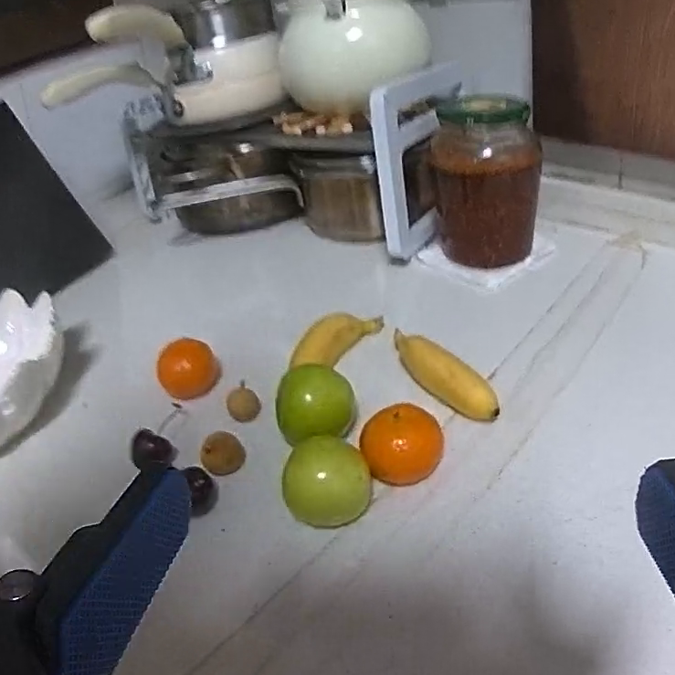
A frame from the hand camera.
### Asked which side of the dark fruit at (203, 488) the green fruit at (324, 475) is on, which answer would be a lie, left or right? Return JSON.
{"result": "left"}

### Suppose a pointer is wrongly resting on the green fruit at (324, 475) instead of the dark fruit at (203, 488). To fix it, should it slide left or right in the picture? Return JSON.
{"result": "left"}

